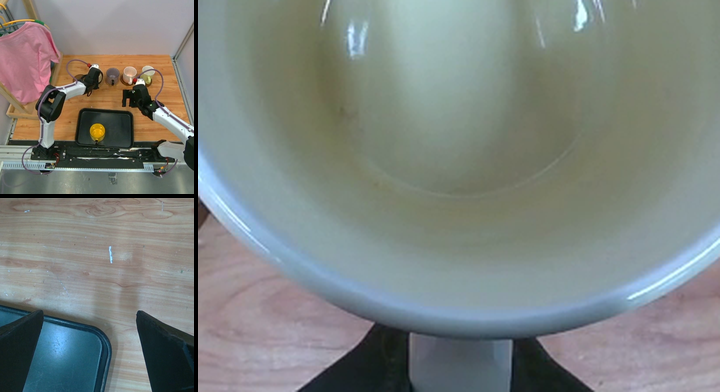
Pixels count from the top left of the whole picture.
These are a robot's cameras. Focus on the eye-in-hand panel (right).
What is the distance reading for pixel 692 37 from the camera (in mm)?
110

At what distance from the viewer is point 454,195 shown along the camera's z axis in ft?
0.428

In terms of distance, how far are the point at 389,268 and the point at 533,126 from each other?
0.169 feet

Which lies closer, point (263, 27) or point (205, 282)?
point (263, 27)

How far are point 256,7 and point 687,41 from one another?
0.069 m

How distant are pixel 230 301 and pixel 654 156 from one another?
125 millimetres

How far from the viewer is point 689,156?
0.329 feet

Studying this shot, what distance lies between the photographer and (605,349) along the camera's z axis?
18.7 cm

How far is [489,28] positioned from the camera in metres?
0.130

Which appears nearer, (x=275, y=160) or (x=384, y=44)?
(x=275, y=160)

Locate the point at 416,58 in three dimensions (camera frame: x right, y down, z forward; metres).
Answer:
(-0.008, -0.026, 0.130)

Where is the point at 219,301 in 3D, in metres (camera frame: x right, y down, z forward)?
(-0.065, 0.029, 0.184)

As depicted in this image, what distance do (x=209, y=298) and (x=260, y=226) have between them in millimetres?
116

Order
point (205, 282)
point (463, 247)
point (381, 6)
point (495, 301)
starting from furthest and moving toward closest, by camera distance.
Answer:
point (205, 282) > point (381, 6) > point (463, 247) > point (495, 301)

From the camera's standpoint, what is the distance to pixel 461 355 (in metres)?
0.105

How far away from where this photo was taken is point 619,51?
0.125 m

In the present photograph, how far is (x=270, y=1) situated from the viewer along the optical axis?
11.5 cm
